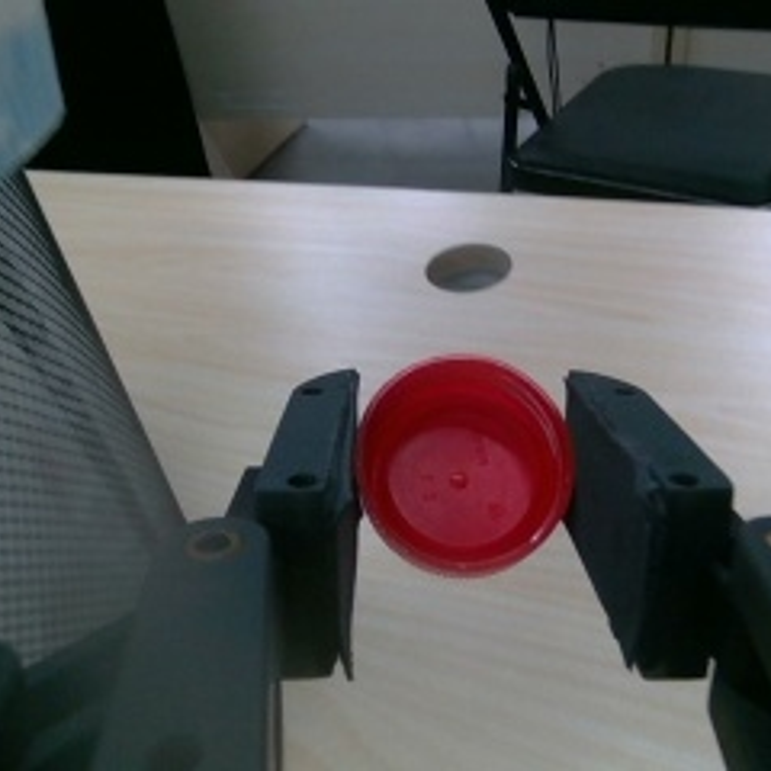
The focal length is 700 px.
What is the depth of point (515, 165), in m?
1.062
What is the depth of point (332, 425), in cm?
8.8
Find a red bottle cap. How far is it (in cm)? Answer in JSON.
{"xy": [460, 467], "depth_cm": 9.8}
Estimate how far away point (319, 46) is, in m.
1.693
